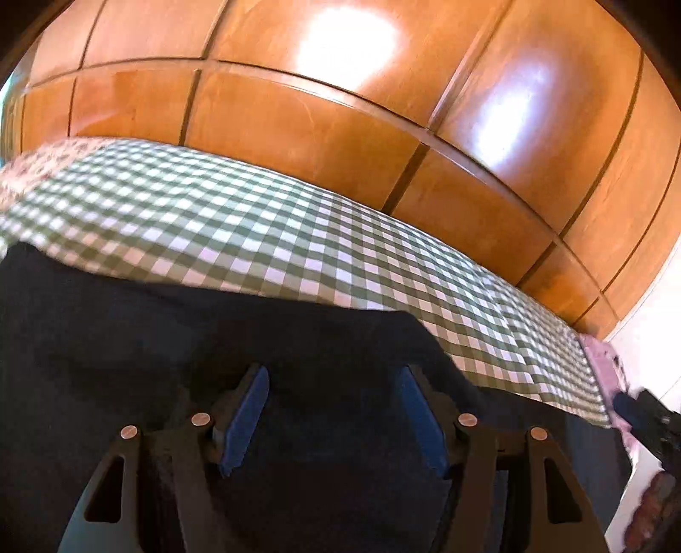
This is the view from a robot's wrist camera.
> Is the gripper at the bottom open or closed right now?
Open
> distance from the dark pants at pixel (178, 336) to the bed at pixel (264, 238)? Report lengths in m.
0.129
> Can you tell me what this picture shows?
A gripper with two blue-padded fingers reaches toward a piece of black fabric spread over a green and white checkered cloth, with shiny brown wooden panels behind it.
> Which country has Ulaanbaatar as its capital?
Mongolia
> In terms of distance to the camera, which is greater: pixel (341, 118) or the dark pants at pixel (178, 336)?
pixel (341, 118)
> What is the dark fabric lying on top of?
A green and white checkered cloth
